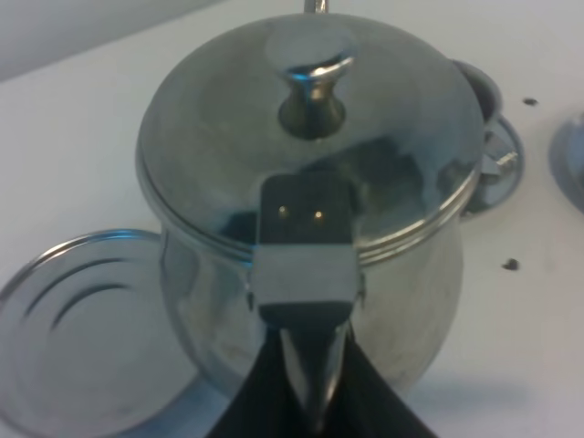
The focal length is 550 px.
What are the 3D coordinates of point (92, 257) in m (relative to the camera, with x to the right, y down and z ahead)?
(-0.095, 0.020, 0.268)

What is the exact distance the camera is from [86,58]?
380 millimetres

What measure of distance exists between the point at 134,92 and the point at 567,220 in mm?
261

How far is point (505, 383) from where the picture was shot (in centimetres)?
22.5

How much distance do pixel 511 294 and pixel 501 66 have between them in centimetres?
16.8

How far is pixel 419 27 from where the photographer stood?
1.252 feet

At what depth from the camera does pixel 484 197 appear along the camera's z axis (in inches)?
11.12

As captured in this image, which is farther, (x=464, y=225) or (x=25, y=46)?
(x=25, y=46)

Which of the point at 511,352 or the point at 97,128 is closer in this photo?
the point at 511,352

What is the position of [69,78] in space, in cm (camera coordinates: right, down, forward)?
(-14.5, -9.0, 36.7)

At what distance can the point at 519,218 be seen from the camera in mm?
277

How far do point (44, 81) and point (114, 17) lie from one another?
81mm

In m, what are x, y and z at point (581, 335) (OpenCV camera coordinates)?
(0.123, 0.050, 0.237)

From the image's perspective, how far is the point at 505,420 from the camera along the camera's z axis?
0.710ft

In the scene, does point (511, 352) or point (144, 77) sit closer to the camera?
point (511, 352)

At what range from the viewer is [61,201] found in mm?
301

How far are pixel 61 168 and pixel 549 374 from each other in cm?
26.7

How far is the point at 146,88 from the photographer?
35.6 cm

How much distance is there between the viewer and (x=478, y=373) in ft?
0.750

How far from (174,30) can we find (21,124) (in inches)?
4.87
